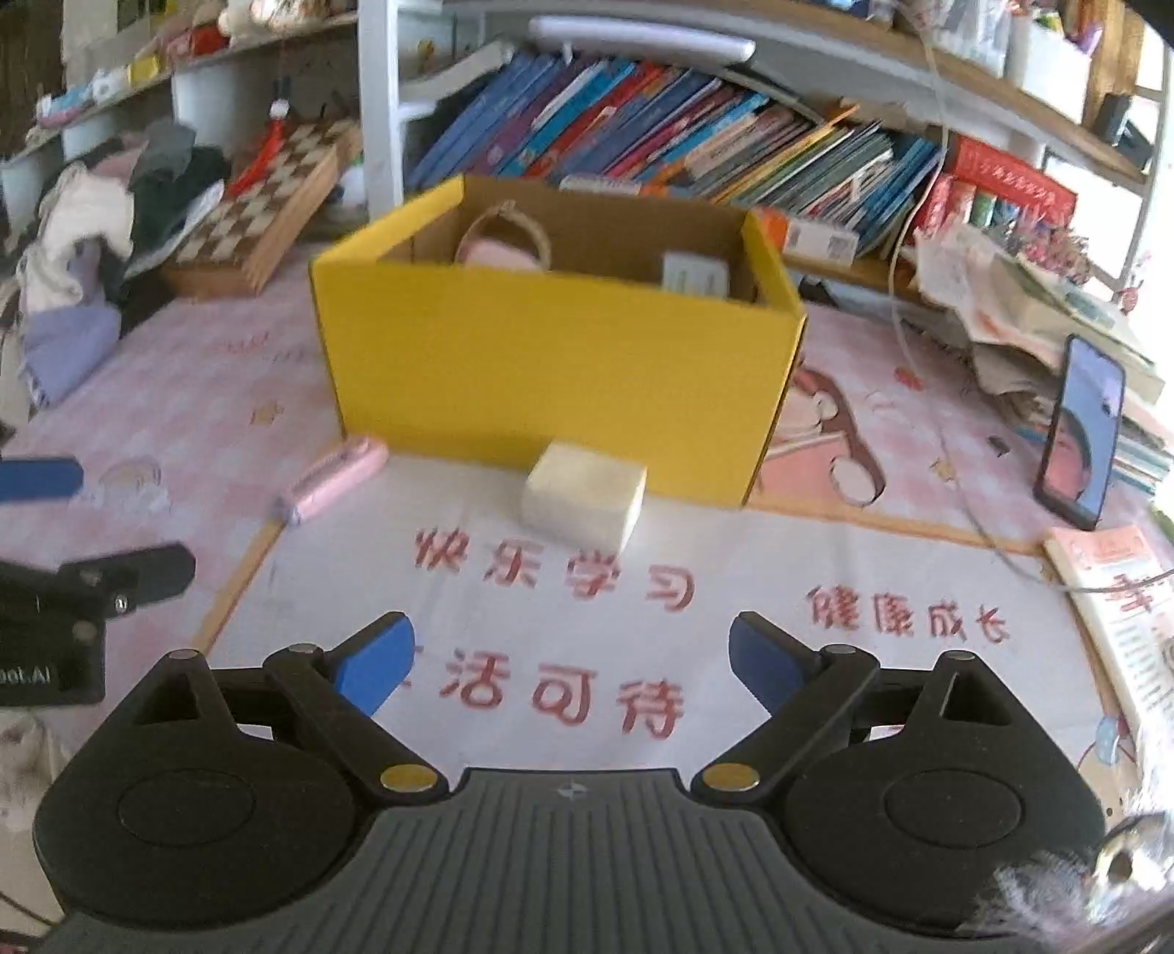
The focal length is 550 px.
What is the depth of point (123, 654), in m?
0.19
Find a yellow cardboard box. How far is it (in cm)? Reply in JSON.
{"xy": [486, 365], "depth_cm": 25.4}
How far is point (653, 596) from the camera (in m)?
0.25
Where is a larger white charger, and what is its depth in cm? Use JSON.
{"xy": [585, 498], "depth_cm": 25.1}
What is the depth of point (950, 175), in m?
0.46
